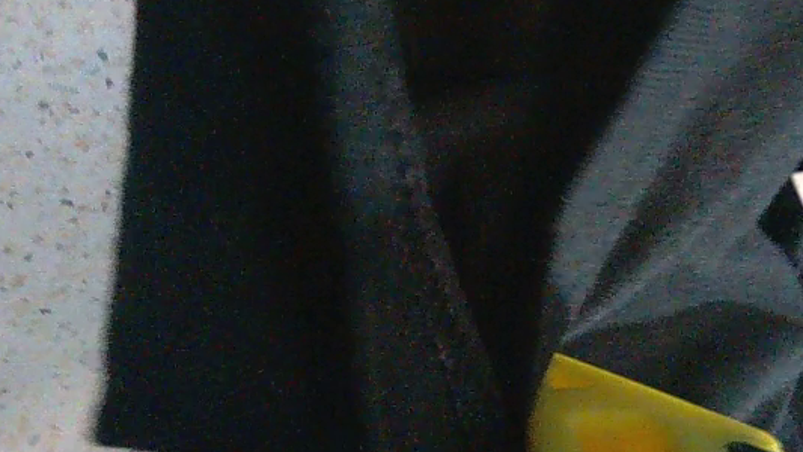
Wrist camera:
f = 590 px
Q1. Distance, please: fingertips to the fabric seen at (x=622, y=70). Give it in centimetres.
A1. ~5.6cm

